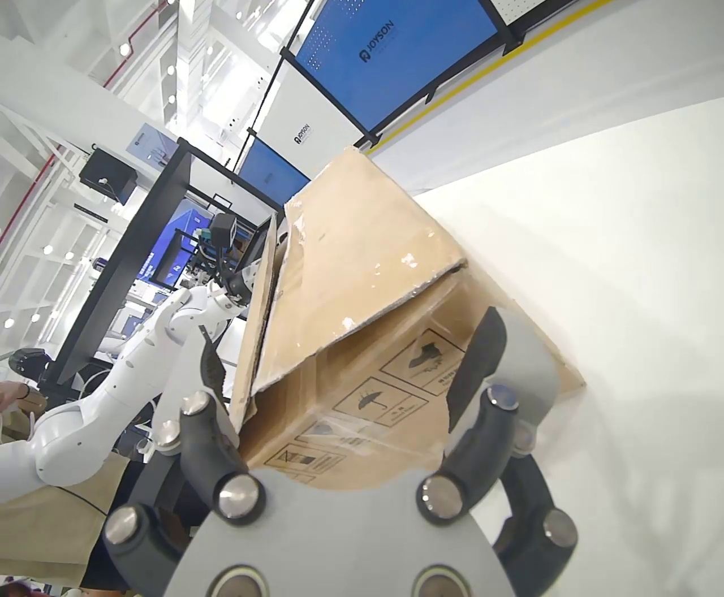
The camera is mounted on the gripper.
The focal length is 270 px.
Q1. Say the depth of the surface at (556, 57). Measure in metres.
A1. 1.31

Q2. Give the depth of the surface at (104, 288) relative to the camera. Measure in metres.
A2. 0.69

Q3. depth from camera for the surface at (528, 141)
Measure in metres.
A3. 1.24

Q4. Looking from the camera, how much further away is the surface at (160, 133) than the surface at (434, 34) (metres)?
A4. 1.41

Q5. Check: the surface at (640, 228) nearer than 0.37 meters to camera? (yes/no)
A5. Yes

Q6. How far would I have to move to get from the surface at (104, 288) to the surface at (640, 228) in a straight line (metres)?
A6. 1.01

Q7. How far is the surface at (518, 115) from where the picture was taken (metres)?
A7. 1.37

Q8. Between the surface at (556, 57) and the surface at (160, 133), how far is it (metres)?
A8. 4.02

